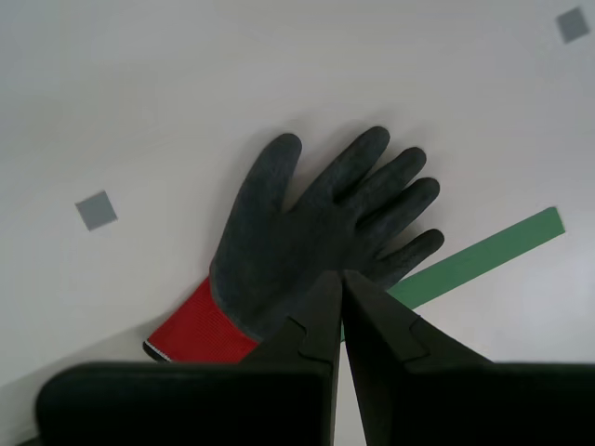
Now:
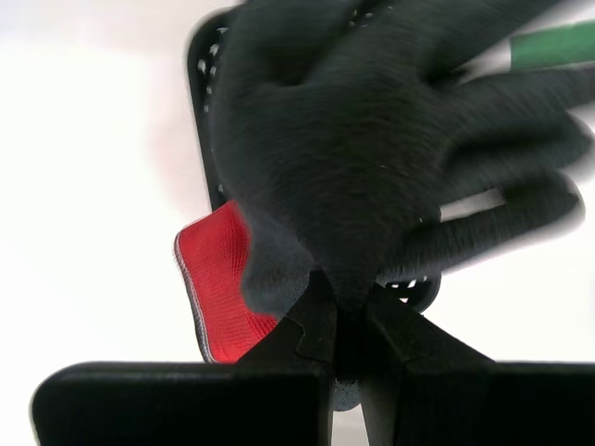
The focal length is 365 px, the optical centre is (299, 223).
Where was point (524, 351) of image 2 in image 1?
out of view
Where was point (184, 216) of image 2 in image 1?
out of view
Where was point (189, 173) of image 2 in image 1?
out of view
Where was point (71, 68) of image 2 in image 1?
out of view
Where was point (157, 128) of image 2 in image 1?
out of view
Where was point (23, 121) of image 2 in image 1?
out of view
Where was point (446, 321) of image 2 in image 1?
out of view
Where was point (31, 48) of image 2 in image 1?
out of view
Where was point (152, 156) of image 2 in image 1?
out of view
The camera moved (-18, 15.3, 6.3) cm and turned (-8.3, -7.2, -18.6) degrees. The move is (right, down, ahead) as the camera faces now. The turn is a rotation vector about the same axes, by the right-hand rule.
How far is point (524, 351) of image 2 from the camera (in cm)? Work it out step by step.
Match in image 1: out of view, so can't triangulate
Depth ≈ 28.5 cm
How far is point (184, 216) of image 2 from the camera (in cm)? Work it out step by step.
Match in image 1: out of view, so can't triangulate
Depth ≈ 27.9 cm
